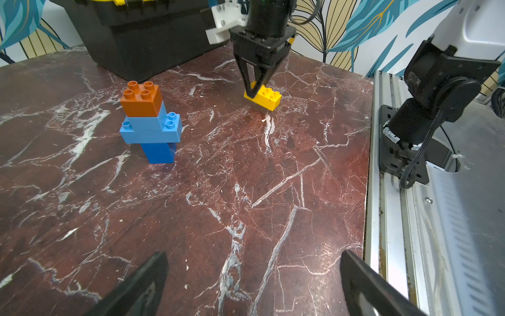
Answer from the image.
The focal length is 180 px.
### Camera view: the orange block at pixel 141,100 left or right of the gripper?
left

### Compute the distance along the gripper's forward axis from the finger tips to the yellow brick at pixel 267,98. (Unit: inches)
~10.7 in

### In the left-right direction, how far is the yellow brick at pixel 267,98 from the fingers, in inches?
right 1.1 in

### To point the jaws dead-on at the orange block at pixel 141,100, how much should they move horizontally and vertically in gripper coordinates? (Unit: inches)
left 4.6 in, then up 2.1 in

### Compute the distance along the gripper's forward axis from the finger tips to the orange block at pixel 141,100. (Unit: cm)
~12.9 cm

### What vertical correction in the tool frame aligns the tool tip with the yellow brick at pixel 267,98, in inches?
up 1.2 in

